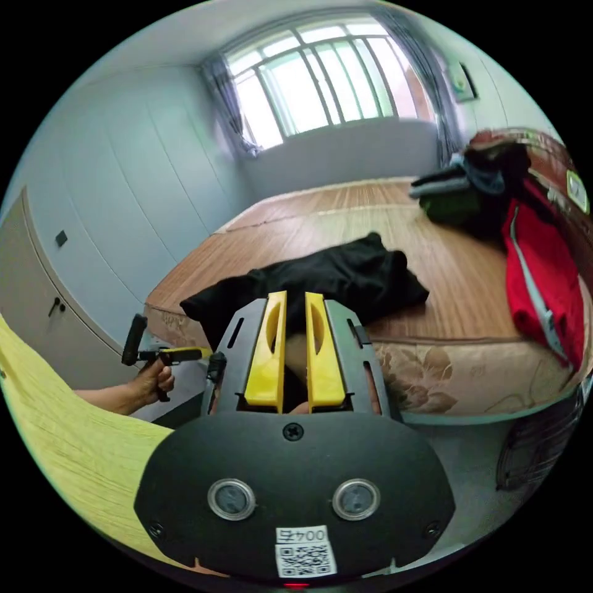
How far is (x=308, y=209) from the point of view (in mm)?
1116

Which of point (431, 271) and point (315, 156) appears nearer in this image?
point (431, 271)

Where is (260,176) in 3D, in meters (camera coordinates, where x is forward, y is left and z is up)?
(2.465, 0.587, 2.011)

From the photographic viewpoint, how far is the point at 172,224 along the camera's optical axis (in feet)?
5.137

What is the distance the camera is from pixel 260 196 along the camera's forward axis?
2.748m

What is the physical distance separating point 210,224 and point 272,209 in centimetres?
120.4

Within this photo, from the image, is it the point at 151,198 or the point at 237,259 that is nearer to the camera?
the point at 237,259

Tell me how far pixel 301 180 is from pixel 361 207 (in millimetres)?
1906

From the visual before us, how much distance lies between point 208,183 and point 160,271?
1.358 metres

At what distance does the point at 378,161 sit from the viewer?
1728 mm

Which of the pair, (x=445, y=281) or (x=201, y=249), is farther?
(x=201, y=249)

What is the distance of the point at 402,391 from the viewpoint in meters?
0.284

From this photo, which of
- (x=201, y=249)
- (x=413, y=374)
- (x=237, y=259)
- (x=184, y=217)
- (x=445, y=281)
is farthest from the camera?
(x=184, y=217)

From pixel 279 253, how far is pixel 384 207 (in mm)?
664

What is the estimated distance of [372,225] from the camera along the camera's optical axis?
0.714 m

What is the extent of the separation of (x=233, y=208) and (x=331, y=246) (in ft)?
7.722

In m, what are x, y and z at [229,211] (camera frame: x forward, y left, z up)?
(2.336, 1.007, 1.305)

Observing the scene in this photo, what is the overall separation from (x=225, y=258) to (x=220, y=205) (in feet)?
5.966

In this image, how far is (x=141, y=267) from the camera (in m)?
1.313

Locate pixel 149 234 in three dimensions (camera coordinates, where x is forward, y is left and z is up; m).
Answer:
(1.332, 1.524, 0.665)

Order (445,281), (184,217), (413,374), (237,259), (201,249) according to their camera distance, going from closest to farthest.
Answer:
(413,374) < (445,281) < (237,259) < (201,249) < (184,217)

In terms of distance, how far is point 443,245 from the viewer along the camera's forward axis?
0.490 meters

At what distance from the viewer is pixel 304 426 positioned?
45 millimetres
